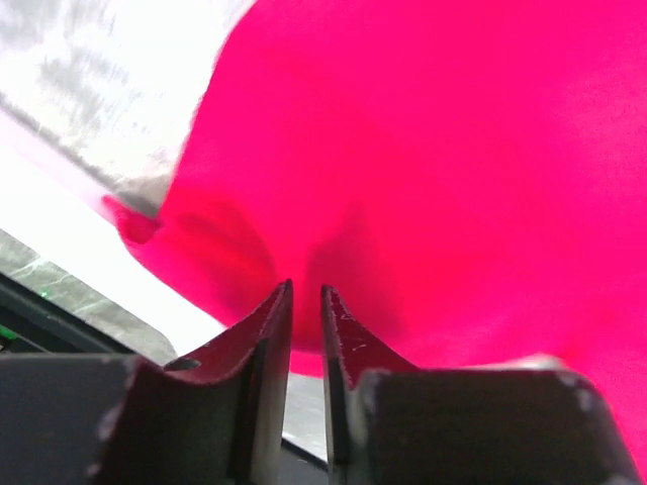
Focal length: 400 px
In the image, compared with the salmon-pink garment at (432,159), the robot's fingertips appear lower.
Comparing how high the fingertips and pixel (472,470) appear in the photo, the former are higher.
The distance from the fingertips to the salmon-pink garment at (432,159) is 0.07 meters.
